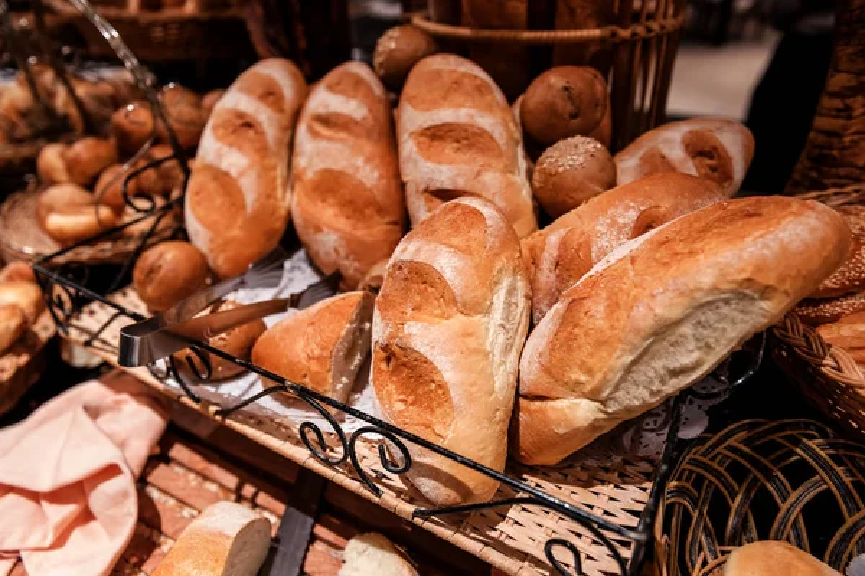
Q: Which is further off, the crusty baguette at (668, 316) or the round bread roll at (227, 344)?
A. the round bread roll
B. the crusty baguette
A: A
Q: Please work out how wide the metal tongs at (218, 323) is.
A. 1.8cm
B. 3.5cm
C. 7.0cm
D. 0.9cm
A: B
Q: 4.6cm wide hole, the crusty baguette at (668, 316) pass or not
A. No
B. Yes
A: A
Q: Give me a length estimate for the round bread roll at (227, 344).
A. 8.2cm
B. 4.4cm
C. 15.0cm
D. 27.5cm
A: A
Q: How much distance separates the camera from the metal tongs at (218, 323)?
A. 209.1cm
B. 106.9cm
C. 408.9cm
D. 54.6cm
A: D
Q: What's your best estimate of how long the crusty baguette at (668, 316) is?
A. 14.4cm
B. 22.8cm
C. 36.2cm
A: B
